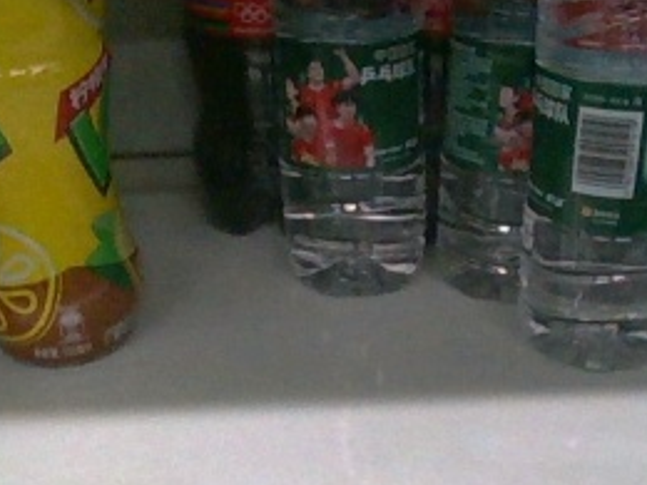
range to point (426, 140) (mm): 455
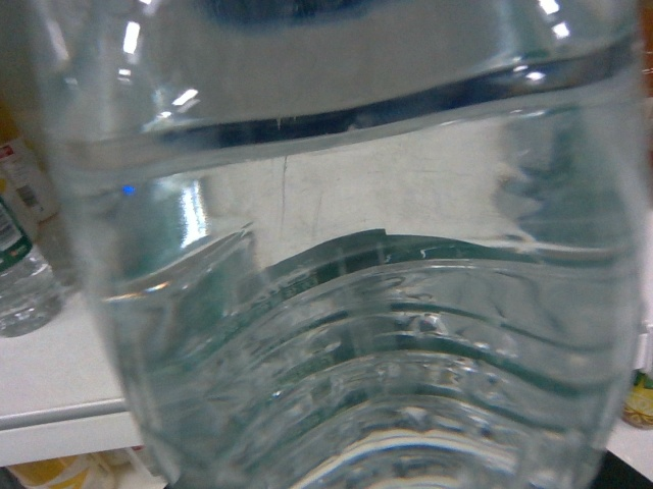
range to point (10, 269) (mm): 320
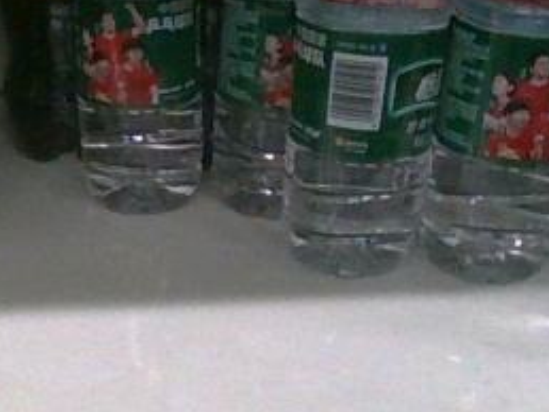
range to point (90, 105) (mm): 433
